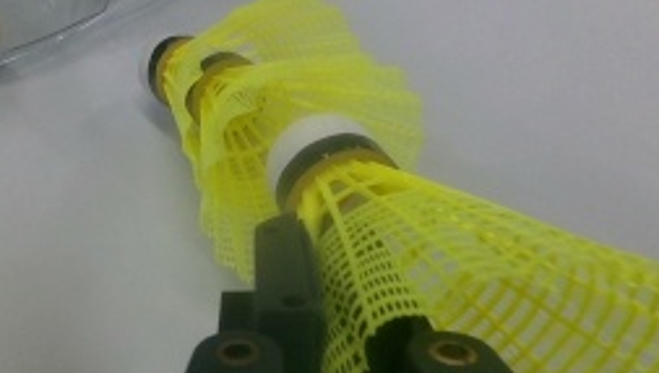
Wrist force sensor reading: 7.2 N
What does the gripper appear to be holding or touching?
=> It appears to be touching the nearest yellow shuttlecock, which lies between its black fingers.
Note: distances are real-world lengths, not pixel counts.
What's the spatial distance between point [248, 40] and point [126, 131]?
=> 63mm
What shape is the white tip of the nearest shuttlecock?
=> It is rounded, like a dome.
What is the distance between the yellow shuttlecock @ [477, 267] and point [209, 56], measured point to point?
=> 114mm
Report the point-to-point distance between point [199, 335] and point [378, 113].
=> 81mm
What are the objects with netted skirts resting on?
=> A pale grey surface
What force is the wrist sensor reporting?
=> The wrist sensor is reporting 7.2 N.
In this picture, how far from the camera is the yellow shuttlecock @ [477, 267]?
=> 91mm
